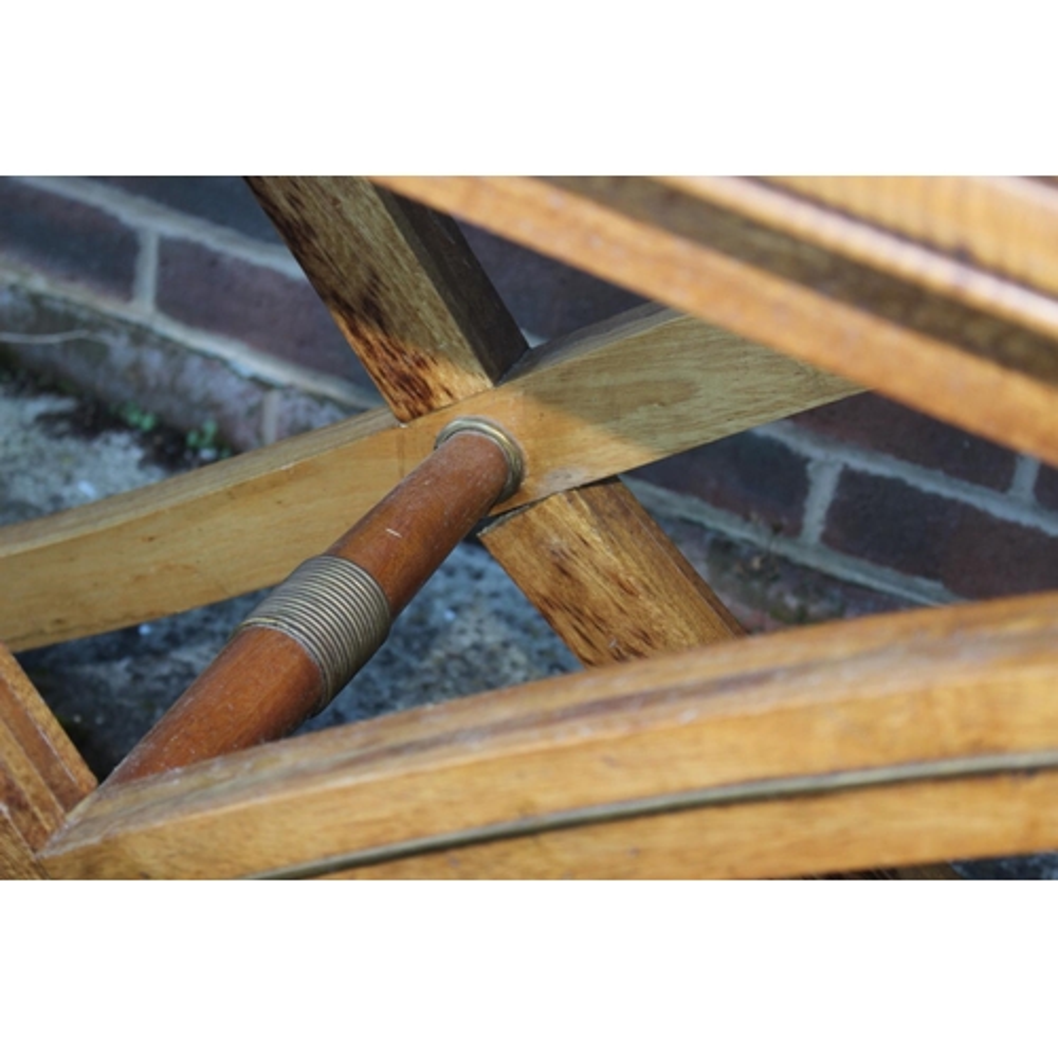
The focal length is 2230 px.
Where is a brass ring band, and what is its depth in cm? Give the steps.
Location: (329, 616)
Edges: (288, 576), (367, 661)
Size in the image = √((367 − 288)² + (661 − 576)²) = 116 px
Real size ≈ 3.8 cm
Distance from the camera = focal length × real size / size in the image = 2230 × 3.8 / 116 = 73.1 cm
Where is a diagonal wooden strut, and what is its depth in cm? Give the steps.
Location: (479, 352)
Edges: (301, 178), (669, 648)
Size in the image = √((669 − 301)² + (648 − 178)²) = 597 px
Real size ≈ 22.4 cm
Distance from the camera = focal length × real size / size in the image = 2230 × 22.4 / 597 = 83.7 cm
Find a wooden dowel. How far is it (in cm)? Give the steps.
Location: (329, 612)
Edges: (108, 781), (502, 447)
Size in the image = √((502 − 108)² + (781 − 447)²) = 517 px
Real size ≈ 17.0 cm
Distance from the camera = focal length × real size / size in the image = 2230 × 17.0 / 517 = 73.3 cm
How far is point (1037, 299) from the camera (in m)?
0.48
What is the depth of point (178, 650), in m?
1.20
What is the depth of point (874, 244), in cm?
47.8
